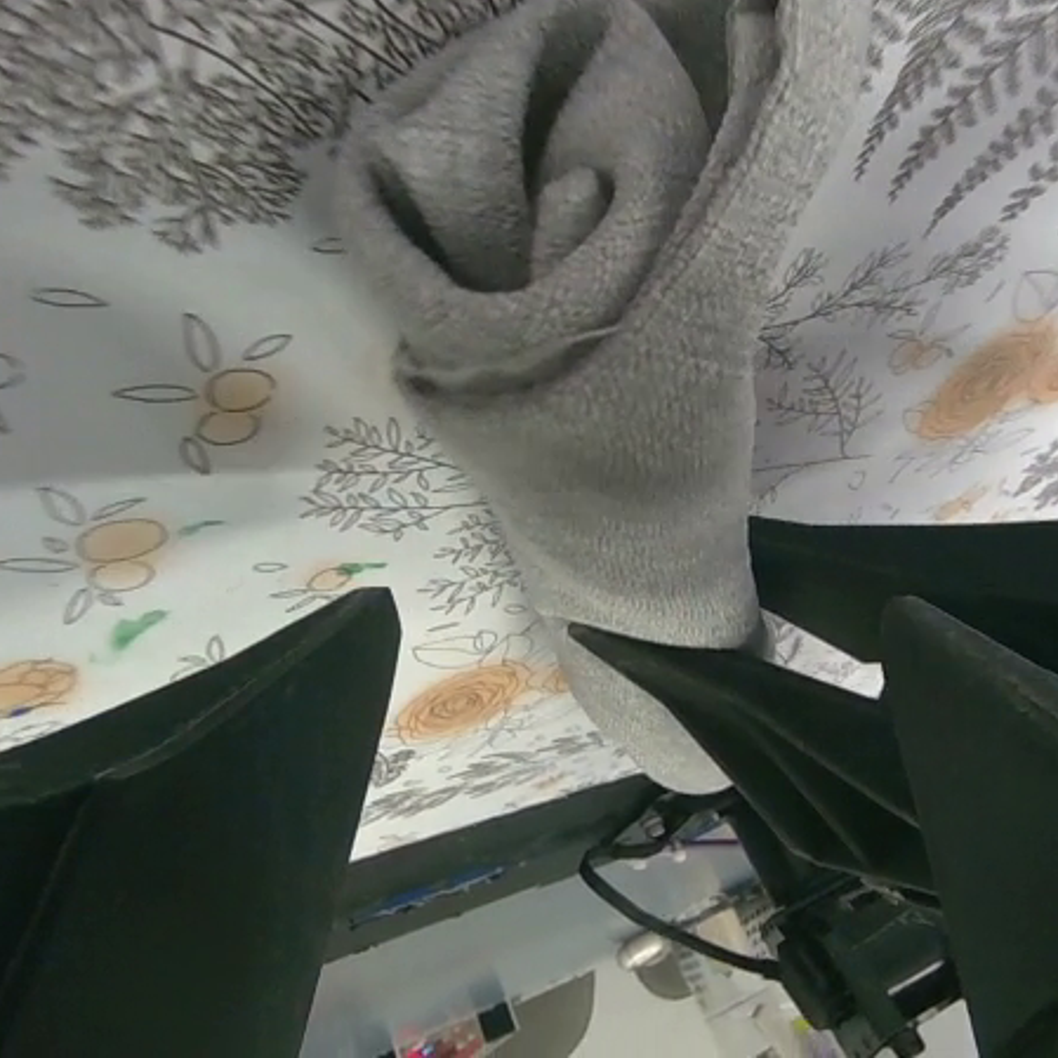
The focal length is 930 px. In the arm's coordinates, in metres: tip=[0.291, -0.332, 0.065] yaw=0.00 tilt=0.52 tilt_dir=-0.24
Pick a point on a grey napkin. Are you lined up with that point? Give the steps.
Grey napkin: at (571, 199)
Where the gripper would land: (513, 412)
Offset right in the image ≈ 0.007 m
Offset up in the image ≈ 0.060 m
Image right, in the arm's axes = (cos(yaw), sin(yaw)) = (cos(0.00), sin(0.00)) = (1.000, 0.000)
Image up, in the arm's axes = (-sin(yaw), cos(yaw)) = (0.000, 1.000)
Move = offset right × image right + offset up × image up = 0.007 × (1.000, 0.000) + 0.060 × (0.000, 1.000) = (0.007, 0.060) m
Goal = tip + move = (0.291, -0.332) + (0.007, 0.060) = (0.298, -0.272) m
Length of the move = √(0.007² + 0.060²) = 0.060 m
Lined up (within 0.02 m)? 0.060 ≥ 0.02, so no
